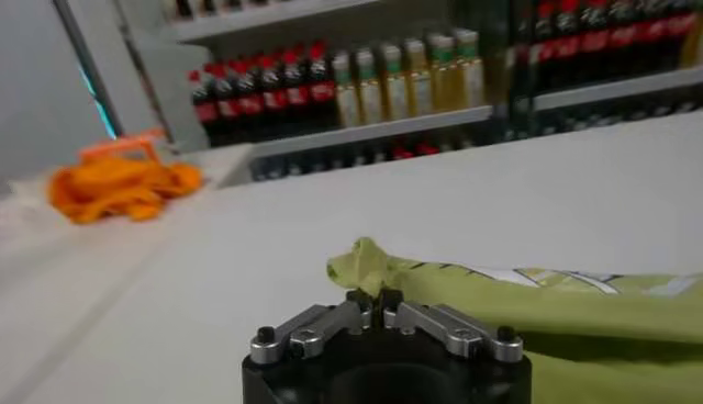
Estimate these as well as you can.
Prompt: Report the point-to-point distance between the spot at pixel column 88, row 191 and the spot at pixel column 579, row 118. In inches, please. Answer in a sentence.
Response: A straight line from the spot at pixel column 88, row 191 to the spot at pixel column 579, row 118 would be 53.3 inches long.

Prompt: I need to know which is nearer the camera, the spot at pixel column 202, row 259 or the spot at pixel column 579, row 118. Answer in a sentence.
Response: Measured from the camera, the closer of the spot at pixel column 202, row 259 and the spot at pixel column 579, row 118 is the spot at pixel column 202, row 259.

Prompt: Report the depth value at the spot at pixel column 658, row 192. In inches, please. Answer in a sentence.
Response: The z-distance from the camera to the spot at pixel column 658, row 192 is 14.9 inches.

Prompt: What's the distance to the spot at pixel column 122, row 206 from the camera position (inches)? Answer in a sentence.
Response: The spot at pixel column 122, row 206 sits 23.5 inches from the camera.

Prompt: How much distance lies between the spot at pixel column 599, row 113 and the spot at pixel column 658, row 192, point to point (inches)? Answer in a sentence.
Response: The direct distance between the spot at pixel column 599, row 113 and the spot at pixel column 658, row 192 works out to 40.1 inches.

Prompt: Relative to the camera, is the spot at pixel column 452, row 82 farther off than the spot at pixel column 88, row 191? Yes or no?
Response: yes

Prompt: I'd like the distance from the camera to the spot at pixel column 599, row 113. In inches, please. Answer in a sentence.
Response: The estimated depth of the spot at pixel column 599, row 113 from the camera is 47.6 inches.

